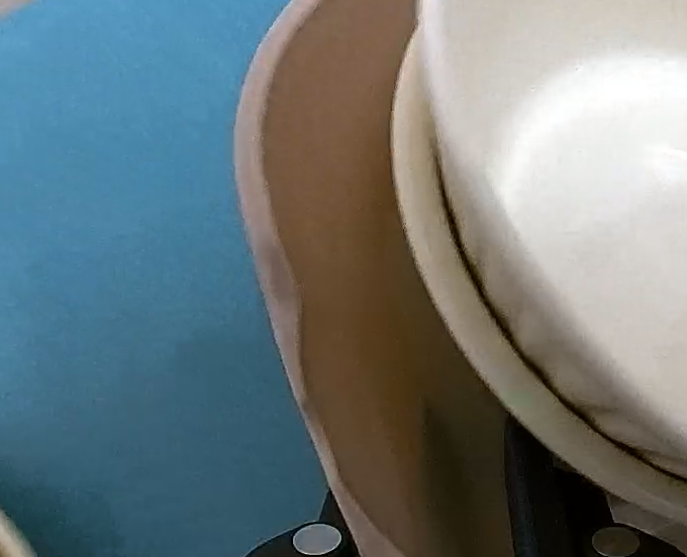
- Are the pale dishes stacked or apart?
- Stacked together
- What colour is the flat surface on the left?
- Blue
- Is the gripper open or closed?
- The gripper is open.
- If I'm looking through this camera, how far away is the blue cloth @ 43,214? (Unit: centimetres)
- Around 23.3 centimeters.
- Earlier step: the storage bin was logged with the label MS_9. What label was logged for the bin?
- MS_9
